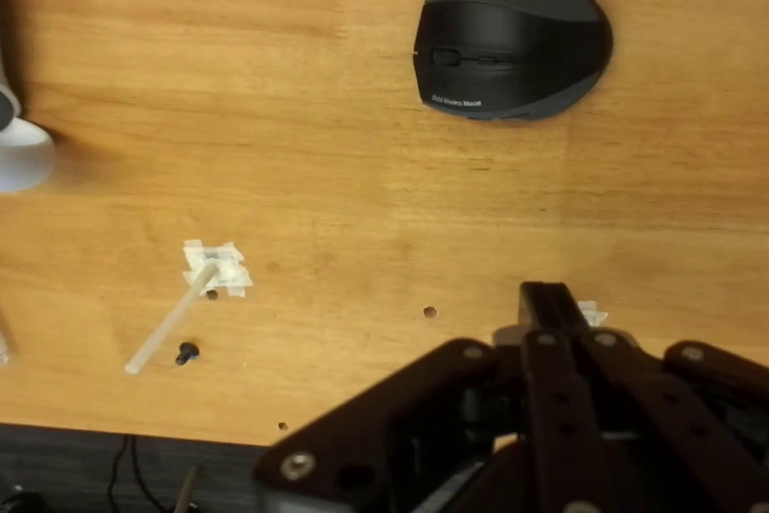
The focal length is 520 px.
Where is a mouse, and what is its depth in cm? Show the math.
Pixel: (513, 60)
Edges: (413, 60), (609, 60)
Size in the image = 609 - 413 = 196 px
Actual size ≈ 10.4 cm
Depth = focal length · actual size / size in the image = 520 · 10.4 / 196 = 27.6 cm
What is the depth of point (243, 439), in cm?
45.0
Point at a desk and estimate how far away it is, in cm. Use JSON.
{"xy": [665, 184], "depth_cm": 31.5}
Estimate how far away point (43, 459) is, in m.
1.683
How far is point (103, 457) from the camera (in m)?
1.656
